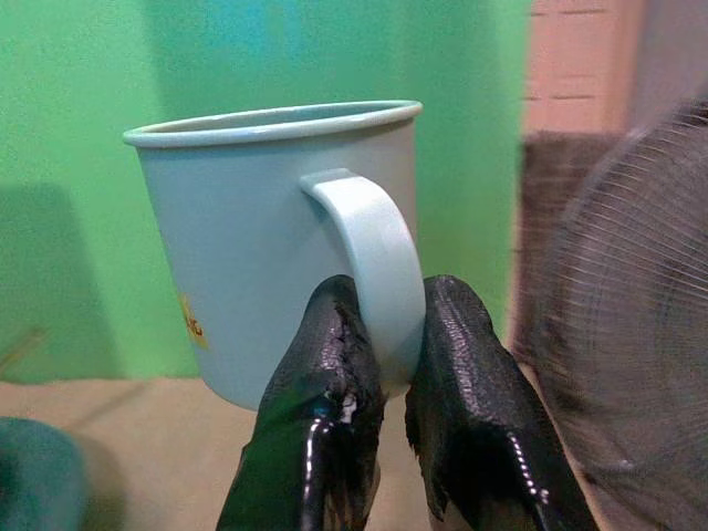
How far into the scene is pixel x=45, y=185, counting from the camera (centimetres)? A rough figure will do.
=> Roughly 32 cm from the viewpoint.
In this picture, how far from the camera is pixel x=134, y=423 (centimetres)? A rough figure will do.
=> 32 cm from the camera.
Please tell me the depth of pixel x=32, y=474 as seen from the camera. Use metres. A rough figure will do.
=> Close to 0.25 m.
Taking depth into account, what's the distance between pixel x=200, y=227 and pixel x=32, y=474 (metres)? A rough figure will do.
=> About 0.23 m.
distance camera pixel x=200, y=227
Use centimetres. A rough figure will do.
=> The depth is 11 cm.
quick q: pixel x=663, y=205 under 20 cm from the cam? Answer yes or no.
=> no
